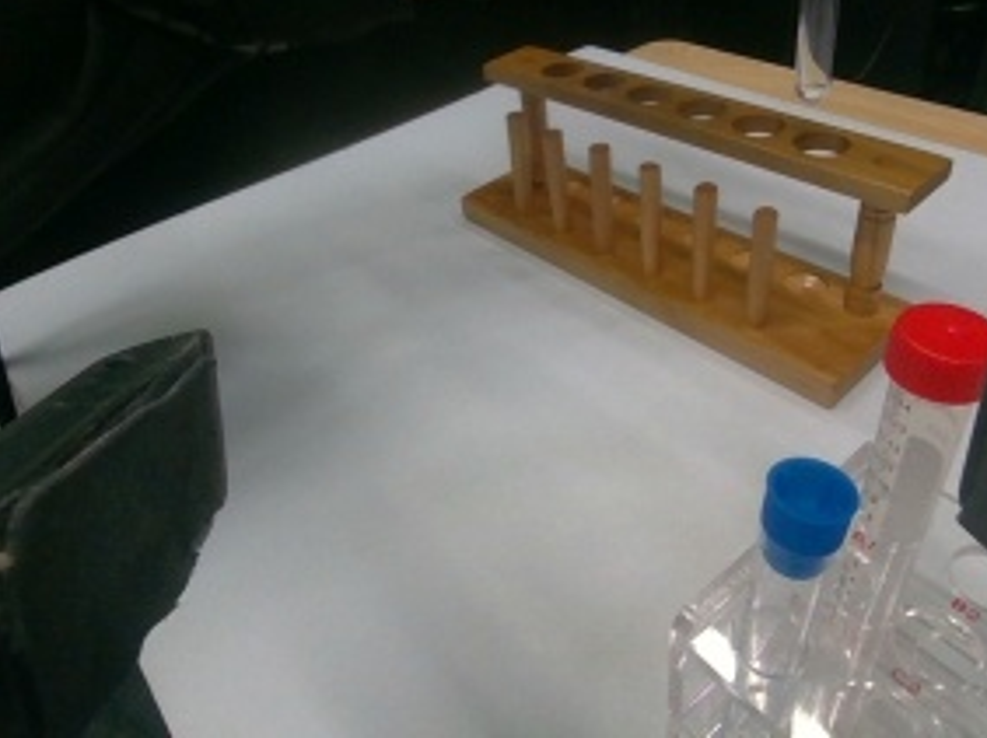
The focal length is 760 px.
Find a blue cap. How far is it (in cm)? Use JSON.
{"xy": [810, 501], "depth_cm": 13.8}
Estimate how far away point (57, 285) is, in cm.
45.4
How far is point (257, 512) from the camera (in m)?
0.300
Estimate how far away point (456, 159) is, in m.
0.530
